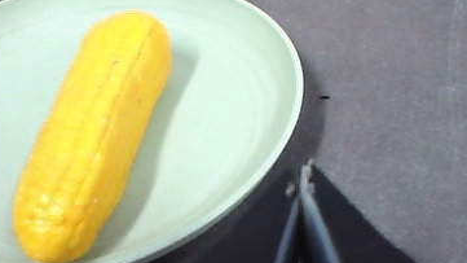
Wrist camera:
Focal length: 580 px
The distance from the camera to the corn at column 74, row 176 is twenty-one centimetres.
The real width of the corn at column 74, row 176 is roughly four centimetres.
